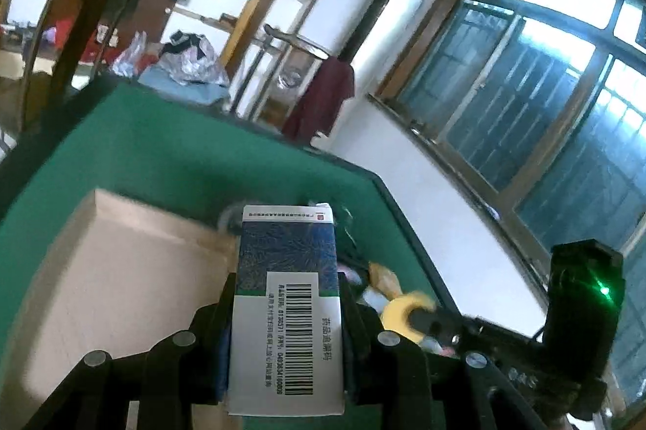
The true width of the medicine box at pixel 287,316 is 36 mm.
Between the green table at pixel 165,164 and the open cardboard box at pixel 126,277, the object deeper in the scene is the green table.
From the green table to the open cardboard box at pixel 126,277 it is 240 mm.
